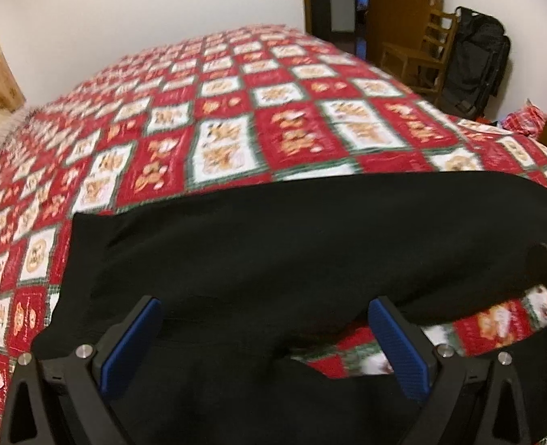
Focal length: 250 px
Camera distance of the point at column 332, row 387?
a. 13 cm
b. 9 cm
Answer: a. 13 cm
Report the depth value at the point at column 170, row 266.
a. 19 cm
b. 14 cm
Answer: a. 19 cm
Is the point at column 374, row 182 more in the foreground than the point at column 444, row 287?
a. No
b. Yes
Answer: a. No
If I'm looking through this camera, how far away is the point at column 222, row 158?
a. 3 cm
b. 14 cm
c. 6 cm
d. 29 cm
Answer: d. 29 cm
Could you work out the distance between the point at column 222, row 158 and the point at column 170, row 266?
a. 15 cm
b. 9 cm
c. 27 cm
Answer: a. 15 cm
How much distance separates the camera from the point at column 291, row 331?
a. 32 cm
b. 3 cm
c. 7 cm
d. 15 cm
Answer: d. 15 cm
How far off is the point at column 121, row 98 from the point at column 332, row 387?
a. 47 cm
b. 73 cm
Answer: b. 73 cm
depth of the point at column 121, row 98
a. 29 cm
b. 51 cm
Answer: b. 51 cm
